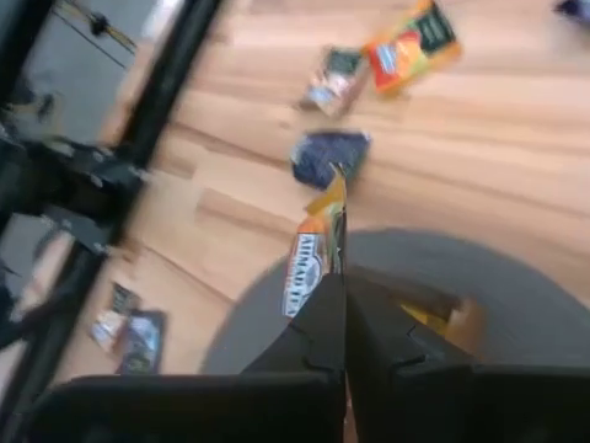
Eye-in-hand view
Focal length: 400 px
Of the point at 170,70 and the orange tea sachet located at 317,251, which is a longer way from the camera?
the point at 170,70
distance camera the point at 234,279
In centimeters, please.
39.6 cm
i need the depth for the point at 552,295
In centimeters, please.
24.0 cm
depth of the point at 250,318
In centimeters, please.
36.8 cm
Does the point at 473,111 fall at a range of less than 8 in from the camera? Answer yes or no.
no
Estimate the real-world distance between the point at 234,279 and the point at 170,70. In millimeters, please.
331 mm
